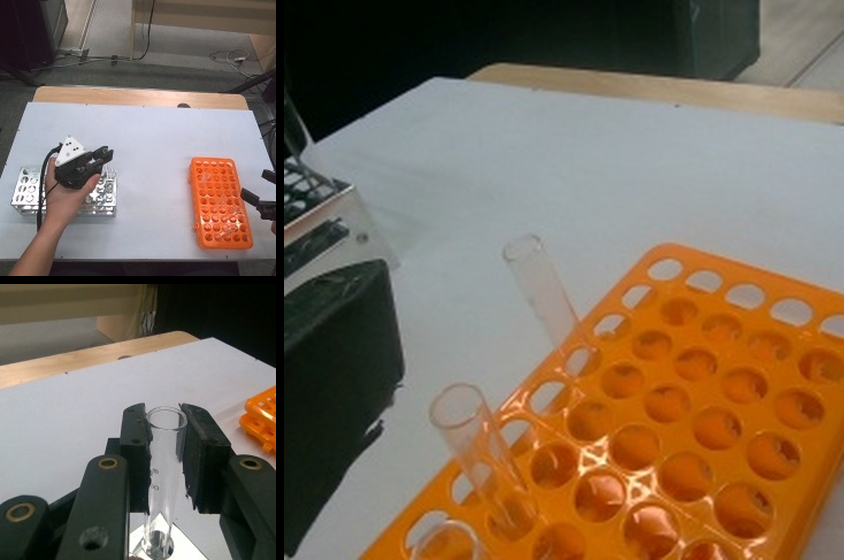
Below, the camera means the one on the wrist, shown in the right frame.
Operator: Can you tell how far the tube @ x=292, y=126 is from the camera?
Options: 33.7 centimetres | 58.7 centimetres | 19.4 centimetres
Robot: 33.7 centimetres
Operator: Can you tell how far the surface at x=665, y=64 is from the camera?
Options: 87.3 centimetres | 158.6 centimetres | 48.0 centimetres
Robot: 158.6 centimetres
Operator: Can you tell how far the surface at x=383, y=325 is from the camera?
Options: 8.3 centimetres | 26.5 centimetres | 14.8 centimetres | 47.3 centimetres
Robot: 8.3 centimetres
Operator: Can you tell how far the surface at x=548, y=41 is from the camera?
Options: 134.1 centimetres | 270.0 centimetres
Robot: 134.1 centimetres
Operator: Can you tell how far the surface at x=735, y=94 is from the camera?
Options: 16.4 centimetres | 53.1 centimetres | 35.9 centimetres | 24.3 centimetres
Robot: 53.1 centimetres
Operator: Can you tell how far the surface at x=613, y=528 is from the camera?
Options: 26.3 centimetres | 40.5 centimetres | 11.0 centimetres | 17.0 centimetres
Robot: 17.0 centimetres
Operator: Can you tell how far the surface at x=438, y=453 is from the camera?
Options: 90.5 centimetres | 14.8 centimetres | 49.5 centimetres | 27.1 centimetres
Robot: 27.1 centimetres
